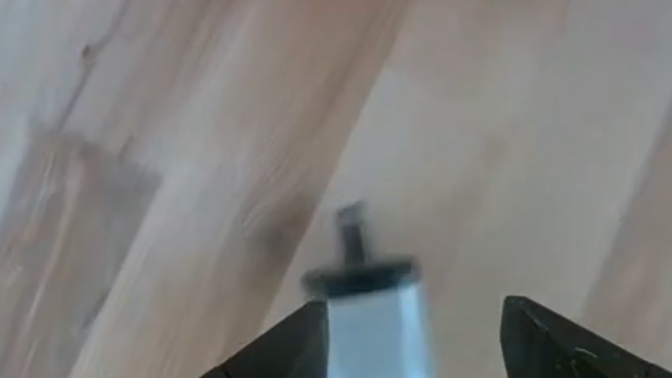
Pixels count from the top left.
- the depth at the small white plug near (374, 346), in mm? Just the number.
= 123
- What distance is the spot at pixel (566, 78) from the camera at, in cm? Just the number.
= 16.0
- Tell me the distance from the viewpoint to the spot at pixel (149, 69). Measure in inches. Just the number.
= 6.3
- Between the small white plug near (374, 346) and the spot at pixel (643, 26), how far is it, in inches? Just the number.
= 5.2
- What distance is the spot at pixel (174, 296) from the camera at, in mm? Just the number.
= 153
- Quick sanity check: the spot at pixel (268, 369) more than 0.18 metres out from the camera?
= No.
